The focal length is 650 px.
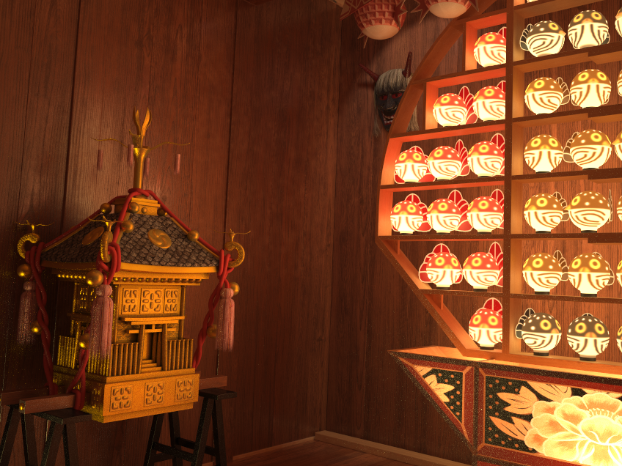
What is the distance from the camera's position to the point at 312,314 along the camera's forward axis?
3.64 metres

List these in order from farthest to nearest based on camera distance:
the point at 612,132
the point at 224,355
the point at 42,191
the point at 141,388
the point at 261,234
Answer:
the point at 261,234 > the point at 224,355 > the point at 612,132 > the point at 42,191 > the point at 141,388

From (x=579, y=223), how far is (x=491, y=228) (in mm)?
358

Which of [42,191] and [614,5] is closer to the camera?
[42,191]

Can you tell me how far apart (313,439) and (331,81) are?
2039 millimetres

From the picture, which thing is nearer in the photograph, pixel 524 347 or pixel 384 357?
pixel 524 347

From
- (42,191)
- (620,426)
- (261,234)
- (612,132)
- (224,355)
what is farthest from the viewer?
(261,234)

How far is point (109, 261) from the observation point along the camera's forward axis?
2.10 m

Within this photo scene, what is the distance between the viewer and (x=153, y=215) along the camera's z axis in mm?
2461

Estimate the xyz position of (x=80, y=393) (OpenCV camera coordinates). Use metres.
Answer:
(-0.75, 0.52, 2.18)

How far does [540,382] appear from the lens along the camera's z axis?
84.0 inches

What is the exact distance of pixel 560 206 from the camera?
7.55 feet

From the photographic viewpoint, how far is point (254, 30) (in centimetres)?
333

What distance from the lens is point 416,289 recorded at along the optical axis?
8.65ft

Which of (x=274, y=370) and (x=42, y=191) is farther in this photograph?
(x=274, y=370)

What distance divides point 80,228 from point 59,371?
516 mm

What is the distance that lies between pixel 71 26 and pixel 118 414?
4.96 ft

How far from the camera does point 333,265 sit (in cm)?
377

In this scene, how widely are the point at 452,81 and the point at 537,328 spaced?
1065mm

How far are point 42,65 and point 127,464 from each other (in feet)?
5.42

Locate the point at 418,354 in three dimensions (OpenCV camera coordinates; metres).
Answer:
(0.41, 0.46, 2.47)

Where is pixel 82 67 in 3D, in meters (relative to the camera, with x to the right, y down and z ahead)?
(-0.91, -0.67, 2.64)

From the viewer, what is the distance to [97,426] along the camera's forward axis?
269 centimetres
